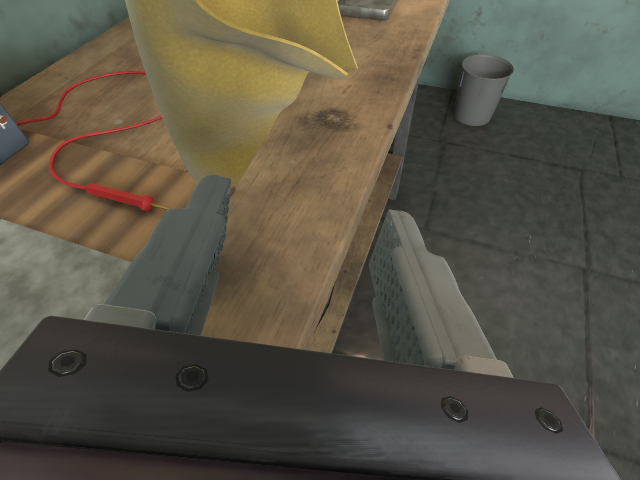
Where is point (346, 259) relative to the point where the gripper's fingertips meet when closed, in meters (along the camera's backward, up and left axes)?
(-1.023, -0.067, -0.088)

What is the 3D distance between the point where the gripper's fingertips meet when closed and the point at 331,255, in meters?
0.250

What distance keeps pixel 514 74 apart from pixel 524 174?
65.9 centimetres

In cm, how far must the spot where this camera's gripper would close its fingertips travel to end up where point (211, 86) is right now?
8.5

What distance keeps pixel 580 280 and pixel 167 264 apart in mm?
1643

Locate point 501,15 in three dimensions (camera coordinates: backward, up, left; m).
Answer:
(-1.865, 1.099, -0.888)

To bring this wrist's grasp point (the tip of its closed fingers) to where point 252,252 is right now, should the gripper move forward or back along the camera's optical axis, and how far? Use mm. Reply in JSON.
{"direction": "forward", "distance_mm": 253}

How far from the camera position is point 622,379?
117.2cm

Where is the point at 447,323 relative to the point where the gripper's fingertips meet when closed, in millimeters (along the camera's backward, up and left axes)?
(56, -28, -39)

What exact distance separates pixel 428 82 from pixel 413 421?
2.458m

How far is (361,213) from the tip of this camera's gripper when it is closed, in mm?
324

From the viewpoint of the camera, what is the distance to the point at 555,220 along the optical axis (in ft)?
5.175

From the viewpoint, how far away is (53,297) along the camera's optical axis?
0.360 metres

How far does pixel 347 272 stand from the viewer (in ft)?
3.760

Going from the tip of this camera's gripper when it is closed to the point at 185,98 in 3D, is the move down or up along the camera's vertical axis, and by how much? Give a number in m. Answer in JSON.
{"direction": "up", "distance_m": 0.064}

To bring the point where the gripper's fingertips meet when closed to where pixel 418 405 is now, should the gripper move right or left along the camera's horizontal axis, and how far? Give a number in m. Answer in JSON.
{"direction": "right", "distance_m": 0.022}

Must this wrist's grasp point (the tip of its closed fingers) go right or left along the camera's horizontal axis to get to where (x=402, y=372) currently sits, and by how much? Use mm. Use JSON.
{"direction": "right", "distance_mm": 21}

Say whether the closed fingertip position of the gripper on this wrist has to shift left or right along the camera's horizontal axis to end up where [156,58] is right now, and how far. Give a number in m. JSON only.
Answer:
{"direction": "left", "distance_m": 0.065}

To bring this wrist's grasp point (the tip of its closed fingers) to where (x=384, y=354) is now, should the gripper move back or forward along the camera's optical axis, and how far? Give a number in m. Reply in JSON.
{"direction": "back", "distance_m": 0.035}

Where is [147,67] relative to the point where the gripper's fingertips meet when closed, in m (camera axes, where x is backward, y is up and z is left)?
(-0.028, 0.076, 0.076)
